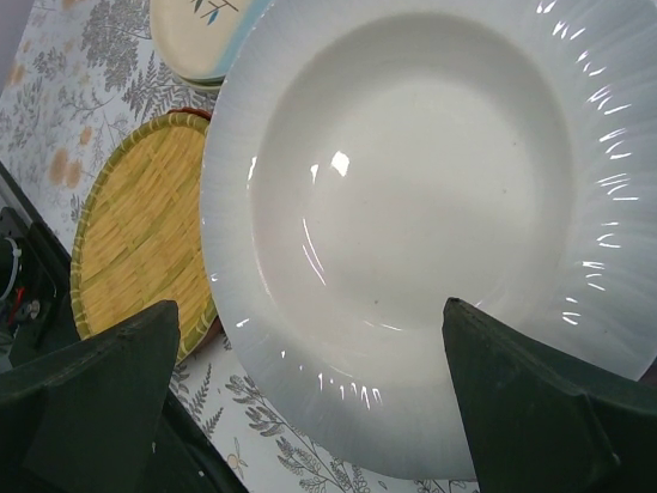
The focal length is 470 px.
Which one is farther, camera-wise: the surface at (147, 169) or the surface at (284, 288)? The surface at (147, 169).
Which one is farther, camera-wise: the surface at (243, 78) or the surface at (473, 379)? The surface at (243, 78).
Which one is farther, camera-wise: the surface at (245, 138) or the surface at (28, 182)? The surface at (28, 182).
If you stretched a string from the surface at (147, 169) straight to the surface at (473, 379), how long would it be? 28.8 cm.
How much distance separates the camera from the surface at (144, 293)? 31.8 cm.
